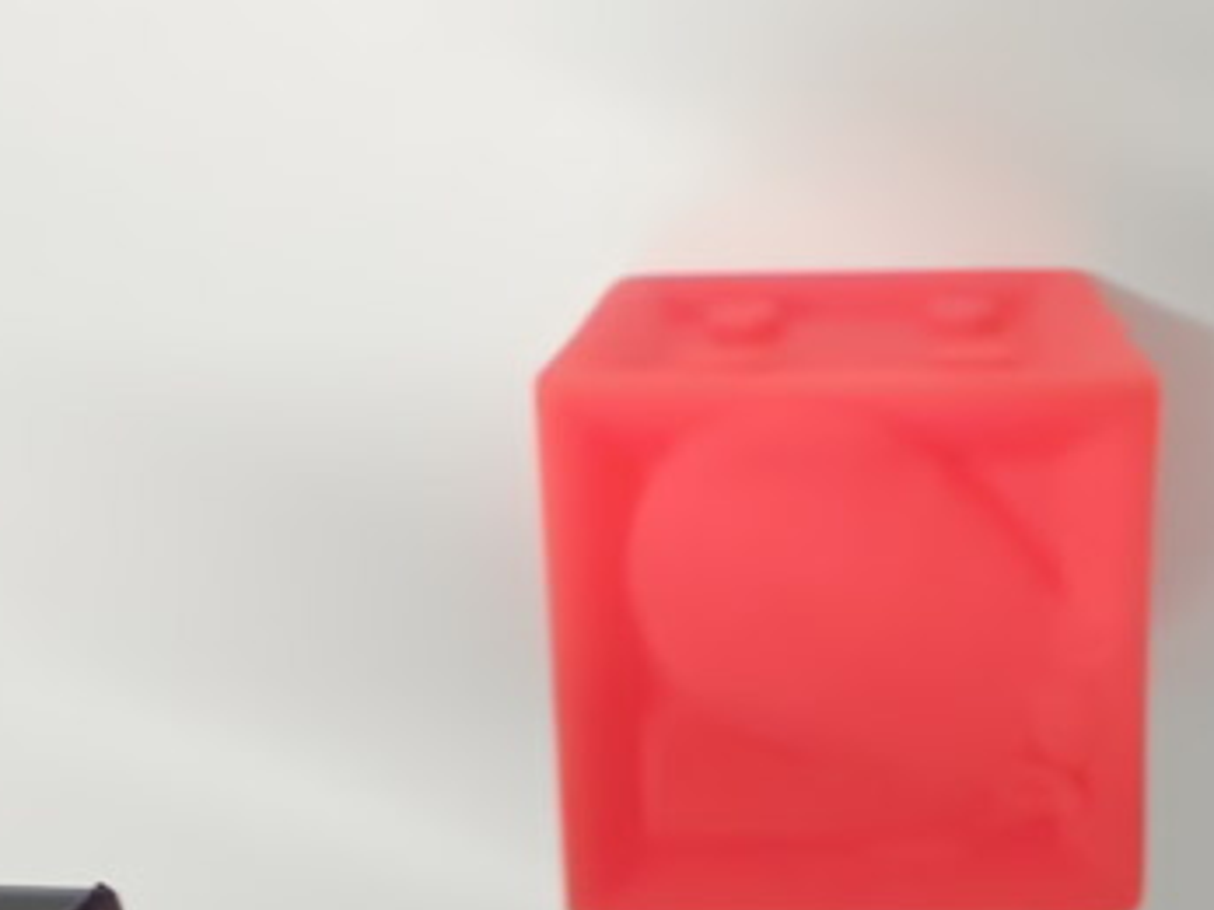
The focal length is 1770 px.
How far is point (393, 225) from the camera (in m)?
0.198
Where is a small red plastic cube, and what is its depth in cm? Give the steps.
Position in the image: (855, 498)
Opposite edges: (551, 596), (1145, 596)
Size in pixels = 1145 - 551 = 594 px
True size ~ 5.3 cm
Depth = focal length * true size / size in pixels = 1770 * 5.3 / 594 = 15.8 cm
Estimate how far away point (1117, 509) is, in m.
0.155
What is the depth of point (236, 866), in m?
0.221
